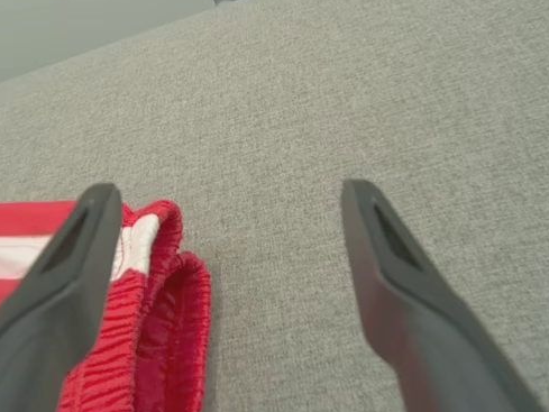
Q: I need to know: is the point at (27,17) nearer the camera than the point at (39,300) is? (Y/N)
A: N
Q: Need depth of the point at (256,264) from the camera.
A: ~8.5 inches
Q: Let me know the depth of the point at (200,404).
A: ~7.2 inches
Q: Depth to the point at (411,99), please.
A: ~10.0 inches
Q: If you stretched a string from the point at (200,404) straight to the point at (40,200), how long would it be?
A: ~6.1 inches
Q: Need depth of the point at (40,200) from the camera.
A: ~11.1 inches
